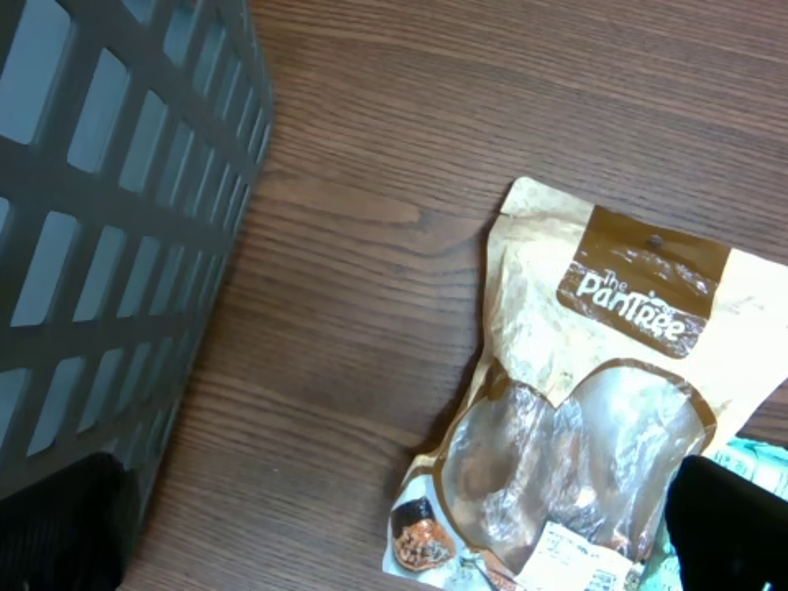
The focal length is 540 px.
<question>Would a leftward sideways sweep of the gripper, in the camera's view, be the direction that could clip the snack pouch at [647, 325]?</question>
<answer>no</answer>
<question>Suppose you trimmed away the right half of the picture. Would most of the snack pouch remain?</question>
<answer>no</answer>
